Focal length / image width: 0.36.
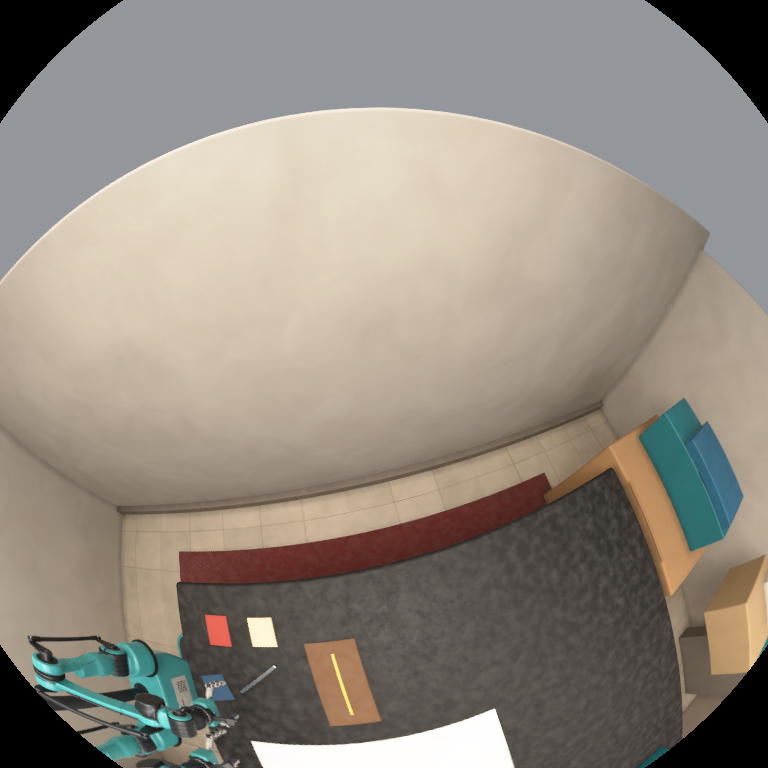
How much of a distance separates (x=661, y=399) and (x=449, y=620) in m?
2.11

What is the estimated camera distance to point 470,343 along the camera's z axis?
989 mm

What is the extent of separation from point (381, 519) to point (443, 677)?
3.584 ft

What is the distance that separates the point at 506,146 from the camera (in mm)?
455

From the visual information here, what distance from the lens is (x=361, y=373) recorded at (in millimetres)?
968

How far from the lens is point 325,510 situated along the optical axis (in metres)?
1.65

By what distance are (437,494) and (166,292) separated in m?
1.76

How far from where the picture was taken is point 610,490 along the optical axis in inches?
36.79

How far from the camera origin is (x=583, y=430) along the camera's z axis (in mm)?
1953

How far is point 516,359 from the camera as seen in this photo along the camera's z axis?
45.24 inches

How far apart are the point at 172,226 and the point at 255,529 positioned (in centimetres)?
175.5

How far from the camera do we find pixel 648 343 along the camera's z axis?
1.43 metres

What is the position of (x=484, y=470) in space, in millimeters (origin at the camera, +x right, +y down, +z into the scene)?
(700, 602, 1801)

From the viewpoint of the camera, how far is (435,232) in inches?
24.61

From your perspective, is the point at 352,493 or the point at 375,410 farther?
the point at 352,493

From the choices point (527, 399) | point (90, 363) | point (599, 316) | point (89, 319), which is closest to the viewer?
point (89, 319)

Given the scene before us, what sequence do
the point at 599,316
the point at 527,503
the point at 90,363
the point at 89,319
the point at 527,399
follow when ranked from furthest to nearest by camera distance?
the point at 527,503
the point at 527,399
the point at 599,316
the point at 90,363
the point at 89,319

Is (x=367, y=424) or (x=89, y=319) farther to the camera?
(x=367, y=424)

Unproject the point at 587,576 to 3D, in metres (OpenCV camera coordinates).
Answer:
(0.813, 0.769, 0.717)

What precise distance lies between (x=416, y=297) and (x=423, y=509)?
1.37m

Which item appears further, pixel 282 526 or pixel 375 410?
pixel 282 526

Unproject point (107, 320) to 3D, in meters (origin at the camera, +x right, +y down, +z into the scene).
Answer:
(-0.786, -0.180, 0.502)

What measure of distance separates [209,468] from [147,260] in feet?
3.69
